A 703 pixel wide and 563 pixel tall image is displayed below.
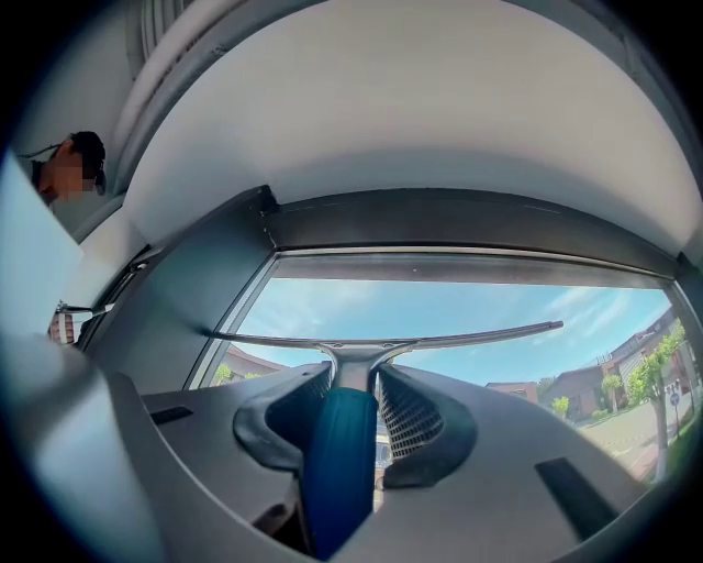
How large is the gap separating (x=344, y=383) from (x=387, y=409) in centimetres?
3.1

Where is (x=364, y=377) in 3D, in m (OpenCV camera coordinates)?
(0.004, 0.058, 0.095)

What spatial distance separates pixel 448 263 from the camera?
0.719ft

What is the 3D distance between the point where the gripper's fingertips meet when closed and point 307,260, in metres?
0.201

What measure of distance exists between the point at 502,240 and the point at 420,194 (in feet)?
0.434

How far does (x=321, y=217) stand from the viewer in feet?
0.741

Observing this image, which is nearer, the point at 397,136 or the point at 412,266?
the point at 397,136

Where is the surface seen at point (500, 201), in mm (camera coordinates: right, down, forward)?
(186, -109, 162)

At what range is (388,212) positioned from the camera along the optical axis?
0.207 metres

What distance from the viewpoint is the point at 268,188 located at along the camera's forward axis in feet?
0.759

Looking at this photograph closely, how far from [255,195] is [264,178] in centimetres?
3.0

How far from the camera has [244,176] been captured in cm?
21.0

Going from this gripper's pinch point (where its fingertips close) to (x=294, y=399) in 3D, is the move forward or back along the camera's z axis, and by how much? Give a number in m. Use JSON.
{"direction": "back", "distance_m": 0.041}

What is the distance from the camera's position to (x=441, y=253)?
21.8 cm

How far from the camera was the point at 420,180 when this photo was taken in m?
0.189

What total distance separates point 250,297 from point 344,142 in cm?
25.1

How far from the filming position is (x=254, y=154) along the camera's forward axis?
0.182 metres

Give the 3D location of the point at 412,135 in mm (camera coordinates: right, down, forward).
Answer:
(64, -173, 148)

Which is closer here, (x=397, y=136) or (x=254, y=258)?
(x=397, y=136)

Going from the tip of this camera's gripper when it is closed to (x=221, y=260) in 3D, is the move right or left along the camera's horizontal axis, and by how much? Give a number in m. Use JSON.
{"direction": "left", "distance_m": 0.168}

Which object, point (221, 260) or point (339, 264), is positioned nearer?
point (221, 260)

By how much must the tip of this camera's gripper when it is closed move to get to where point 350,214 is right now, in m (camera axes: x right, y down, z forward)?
(-0.002, -0.150, 0.111)

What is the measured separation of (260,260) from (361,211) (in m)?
0.175

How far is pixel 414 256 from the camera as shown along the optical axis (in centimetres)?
23.0

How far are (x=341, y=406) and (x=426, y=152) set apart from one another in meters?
0.258
